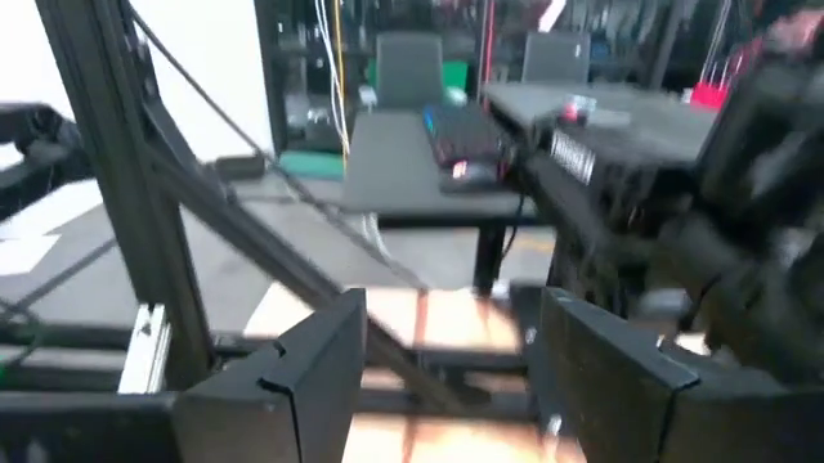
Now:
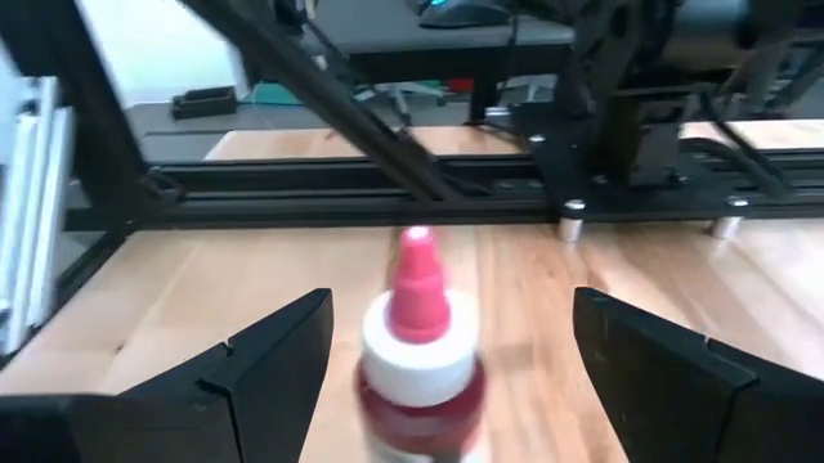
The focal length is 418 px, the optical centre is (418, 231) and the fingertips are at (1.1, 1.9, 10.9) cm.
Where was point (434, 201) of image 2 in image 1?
[438, 407]
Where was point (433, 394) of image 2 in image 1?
out of view
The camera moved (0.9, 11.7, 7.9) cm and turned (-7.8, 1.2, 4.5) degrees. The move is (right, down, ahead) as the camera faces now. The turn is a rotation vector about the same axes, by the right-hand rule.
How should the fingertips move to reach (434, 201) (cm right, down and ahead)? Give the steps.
In image 1: (438, 407)
Lens distortion: small
With the camera's turn undone = (438, 407) rotated by (7.8, -1.2, -4.5) degrees = (439, 342)
Shift in y = 342 - 201 = 141 px
Pixels from centre = 342 - 231 = 111 px
Depth = (focal length · move down - pixels from centre · move ahead) / shift = (418 · 11.7 - 111 · 7.9) / 141 = (4890.6 - 876.9) / 141 = 4013.7 / 141 = 28.5 cm
Right of the camera = (x - centre x) · depth / focal length = (434 - 418) · 28.5 / 418 = 1.1 cm
Down from the camera = (y - centre y) · depth / focal length = (201 - 231) · 28.5 / 418 = -2.0 cm
From the fingertips = (right, down, depth) - fingertips = (1.1, -2.0, 28.5) - (1.1, 1.9, 10.9) = (0.0, -3.9, 17.6) cm
If I closed now, would that point be between the fingertips? no
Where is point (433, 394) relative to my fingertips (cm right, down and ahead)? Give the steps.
In image 1: out of view, so can't triangulate
Depth ≈ 9.2 cm
Right of the camera = (x - centre x) · depth / focal length = (433 - 418) · 9.2 / 418 = 0.3 cm
Down from the camera = (y - centre y) · depth / focal length = (394 - 231) · 9.2 / 418 = 3.6 cm
From the fingertips = (right, down, depth) - fingertips = (0.3, 3.6, 9.2) - (1.1, 1.9, 10.9) = (-0.8, 1.7, -1.7) cm
If I closed now, would that point be between the fingertips? maybe
